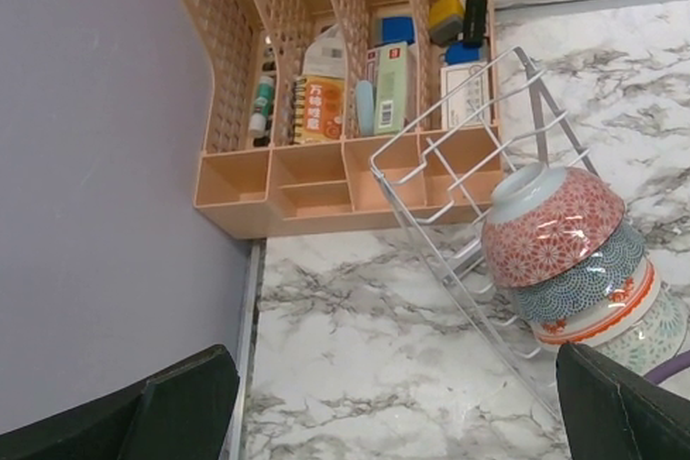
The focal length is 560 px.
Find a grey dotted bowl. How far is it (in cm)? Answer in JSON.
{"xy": [576, 289], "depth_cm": 39.9}
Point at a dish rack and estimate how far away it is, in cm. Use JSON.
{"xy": [491, 311], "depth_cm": 58.1}
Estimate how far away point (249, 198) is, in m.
0.66
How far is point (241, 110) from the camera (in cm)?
68.6
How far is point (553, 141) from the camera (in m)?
0.63
